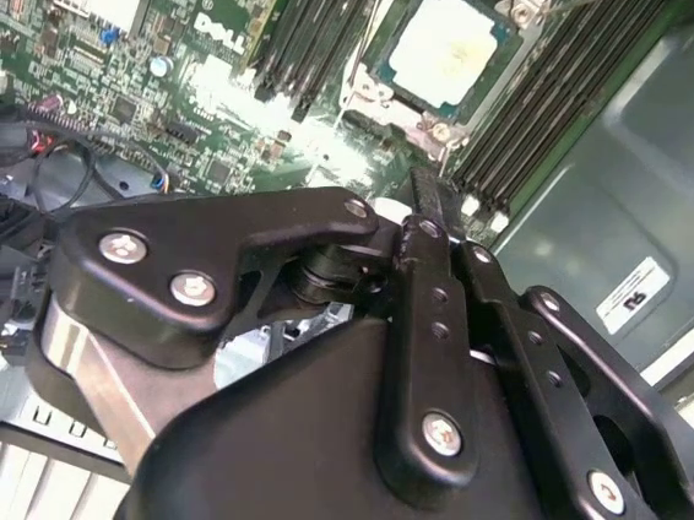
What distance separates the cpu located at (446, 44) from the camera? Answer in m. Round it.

That's 0.24 m.

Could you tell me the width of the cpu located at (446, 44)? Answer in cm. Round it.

4 cm wide.

